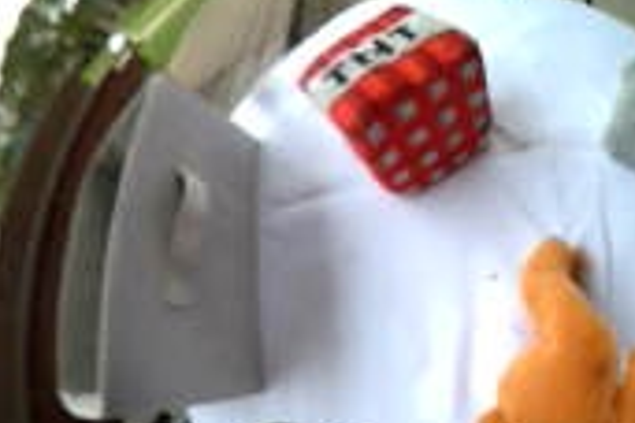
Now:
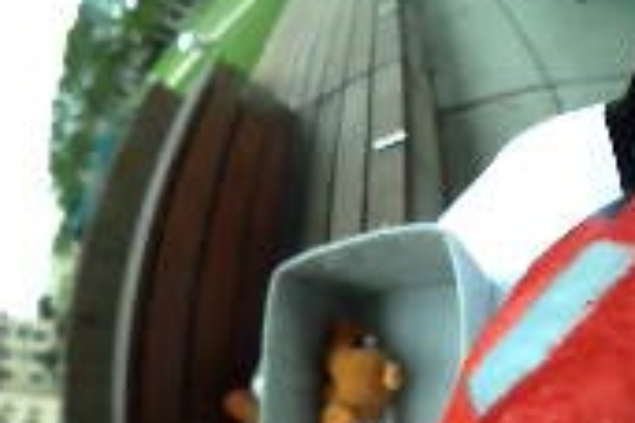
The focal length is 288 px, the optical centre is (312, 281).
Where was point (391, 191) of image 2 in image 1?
hidden
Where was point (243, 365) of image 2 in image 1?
hidden
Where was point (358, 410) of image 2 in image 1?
hidden
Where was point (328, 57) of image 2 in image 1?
[231, 42]
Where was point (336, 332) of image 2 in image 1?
hidden
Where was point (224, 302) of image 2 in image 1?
hidden
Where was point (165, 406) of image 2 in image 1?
hidden
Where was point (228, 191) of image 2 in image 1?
hidden
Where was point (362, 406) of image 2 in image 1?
hidden
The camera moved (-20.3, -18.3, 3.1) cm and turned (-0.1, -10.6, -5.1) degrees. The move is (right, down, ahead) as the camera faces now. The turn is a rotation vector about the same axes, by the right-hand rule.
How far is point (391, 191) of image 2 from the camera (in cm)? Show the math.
In image 1: hidden, so can't triangulate
Depth ≈ 92.0 cm
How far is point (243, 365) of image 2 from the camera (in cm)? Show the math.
In image 1: hidden, so can't triangulate
Depth ≈ 106.2 cm
